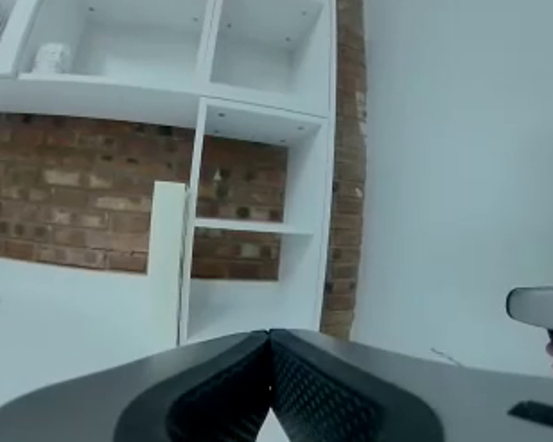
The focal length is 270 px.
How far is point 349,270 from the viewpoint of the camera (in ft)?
3.137

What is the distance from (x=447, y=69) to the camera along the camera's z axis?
0.637 metres

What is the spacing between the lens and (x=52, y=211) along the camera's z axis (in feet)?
2.111

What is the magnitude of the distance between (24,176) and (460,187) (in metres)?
1.213

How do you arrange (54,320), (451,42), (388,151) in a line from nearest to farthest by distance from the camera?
(54,320)
(451,42)
(388,151)

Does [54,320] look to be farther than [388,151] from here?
No

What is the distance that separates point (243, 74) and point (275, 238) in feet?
1.693

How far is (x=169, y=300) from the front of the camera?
0.471 meters

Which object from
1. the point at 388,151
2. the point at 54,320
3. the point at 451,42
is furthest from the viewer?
the point at 388,151

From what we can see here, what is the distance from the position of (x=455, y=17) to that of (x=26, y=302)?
4.471ft

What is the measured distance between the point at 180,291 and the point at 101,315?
0.800 ft

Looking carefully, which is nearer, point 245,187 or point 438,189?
point 438,189

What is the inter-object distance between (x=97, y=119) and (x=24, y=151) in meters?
0.251

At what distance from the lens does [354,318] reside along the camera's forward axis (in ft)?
3.172

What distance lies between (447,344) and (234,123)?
0.773 metres

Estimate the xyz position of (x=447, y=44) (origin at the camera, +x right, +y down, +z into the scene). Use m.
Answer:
(0.503, -0.500, 0.626)

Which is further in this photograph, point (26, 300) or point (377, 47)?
point (377, 47)

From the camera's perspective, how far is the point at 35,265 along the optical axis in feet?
1.899

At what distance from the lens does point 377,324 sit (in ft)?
2.811

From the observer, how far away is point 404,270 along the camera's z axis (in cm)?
78.2

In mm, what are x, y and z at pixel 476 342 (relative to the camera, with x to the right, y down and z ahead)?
(480, 294, 549)

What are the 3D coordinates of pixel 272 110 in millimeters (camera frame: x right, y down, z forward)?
(-8, -228, 532)

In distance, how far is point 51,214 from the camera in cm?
64.2
